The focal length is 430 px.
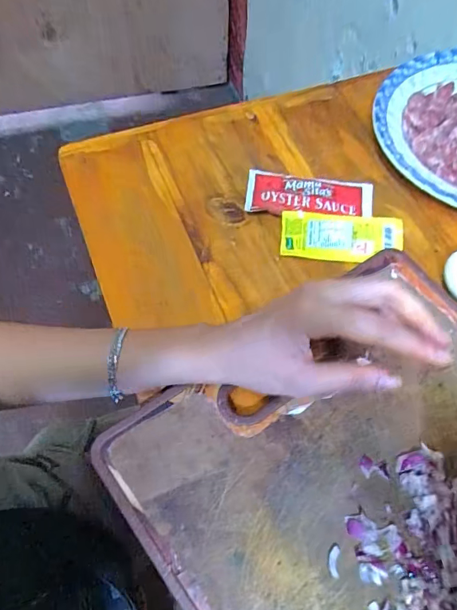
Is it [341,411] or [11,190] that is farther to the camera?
[11,190]

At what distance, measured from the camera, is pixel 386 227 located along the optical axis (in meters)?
0.40

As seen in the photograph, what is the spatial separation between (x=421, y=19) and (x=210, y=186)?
0.66m

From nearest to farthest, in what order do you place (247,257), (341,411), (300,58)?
(341,411) < (247,257) < (300,58)

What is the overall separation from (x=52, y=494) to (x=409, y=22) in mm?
946

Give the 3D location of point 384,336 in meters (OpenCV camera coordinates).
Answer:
(0.088, 0.020, 0.244)

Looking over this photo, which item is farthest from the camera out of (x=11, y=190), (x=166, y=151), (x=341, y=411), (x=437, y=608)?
(x=11, y=190)

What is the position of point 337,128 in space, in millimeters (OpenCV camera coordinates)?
(110, -169, 473)

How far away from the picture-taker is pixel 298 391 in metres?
0.26

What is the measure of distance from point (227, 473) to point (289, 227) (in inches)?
8.75

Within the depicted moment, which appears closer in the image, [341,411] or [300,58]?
[341,411]

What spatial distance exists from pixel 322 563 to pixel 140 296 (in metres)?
0.26

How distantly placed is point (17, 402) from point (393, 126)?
410 mm

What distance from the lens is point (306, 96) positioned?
0.50 metres

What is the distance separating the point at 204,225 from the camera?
1.336ft

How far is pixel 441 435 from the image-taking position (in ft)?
0.95

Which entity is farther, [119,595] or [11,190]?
[11,190]

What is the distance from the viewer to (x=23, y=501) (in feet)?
1.30

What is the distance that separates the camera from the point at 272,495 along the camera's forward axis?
270mm

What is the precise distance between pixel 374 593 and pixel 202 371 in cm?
17.4

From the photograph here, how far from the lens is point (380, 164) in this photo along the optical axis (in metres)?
0.45

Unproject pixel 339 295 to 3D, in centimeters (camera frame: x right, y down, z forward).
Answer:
(6.5, -0.3, 25.6)

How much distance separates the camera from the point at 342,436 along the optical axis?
0.29 m
